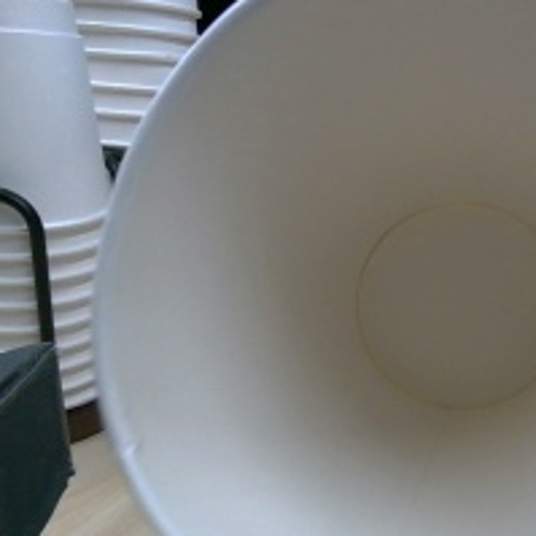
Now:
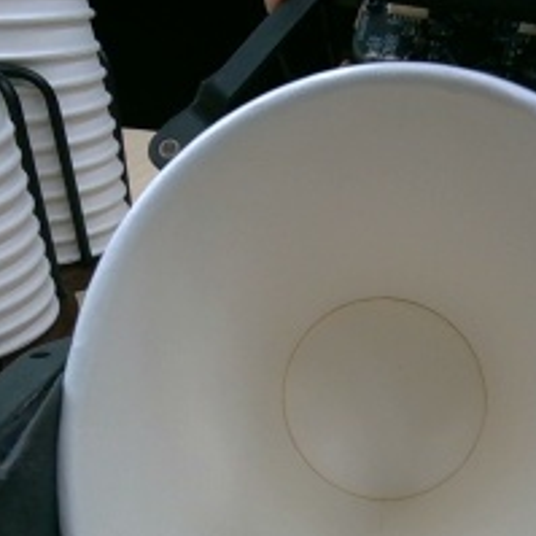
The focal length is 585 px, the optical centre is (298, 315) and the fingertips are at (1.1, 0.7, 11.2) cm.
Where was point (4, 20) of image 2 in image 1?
[126, 114]
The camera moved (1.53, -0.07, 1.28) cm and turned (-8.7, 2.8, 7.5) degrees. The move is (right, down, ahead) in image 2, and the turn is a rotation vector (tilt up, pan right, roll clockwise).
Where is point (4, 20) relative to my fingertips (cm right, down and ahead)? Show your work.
Match in image 1: (126, 114)
Lens distortion: small
With the camera's turn undone = (126, 114) rotated by (8.7, -2.8, -7.5) degrees = (49, 33)
Shift in x = 49 - 4 = 45 px
Pixels from centre = 49 - 298 = -249 px
Depth = (focal length × move right - pixels from centre × move ahead) / shift = (585 × 1.53 - (-249) × 1.28) / 45 = (895.05 - (-318.72)) / 45 = 1213.77 / 45 = 27.0 cm
Right of the camera ≈ -13.8 cm
Down from the camera ≈ -13.8 cm
Offset = (right, down, depth) - fingertips = (-13.8, -13.8, 27.0) - (1.1, 0.7, 11.2) = (-14.9, -14.5, 15.8) cm
Would the fingertips close on that exact spot? no
